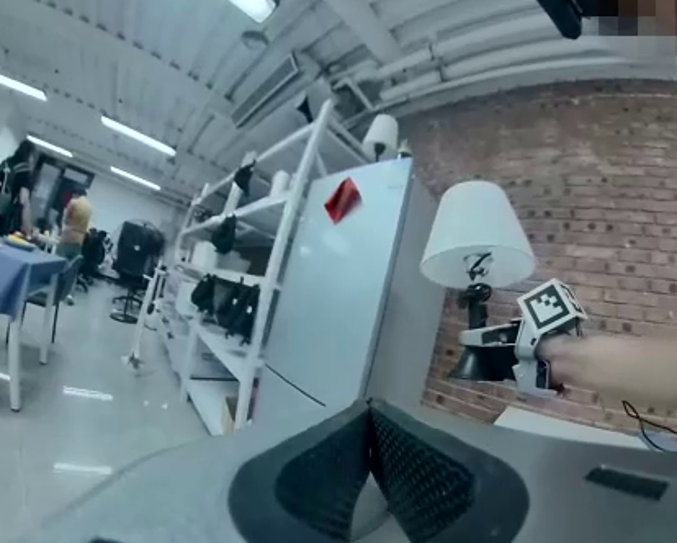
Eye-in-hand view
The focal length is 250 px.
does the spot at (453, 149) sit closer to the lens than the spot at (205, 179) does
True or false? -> True.
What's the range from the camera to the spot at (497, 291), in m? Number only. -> 0.98
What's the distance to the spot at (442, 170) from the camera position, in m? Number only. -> 1.36
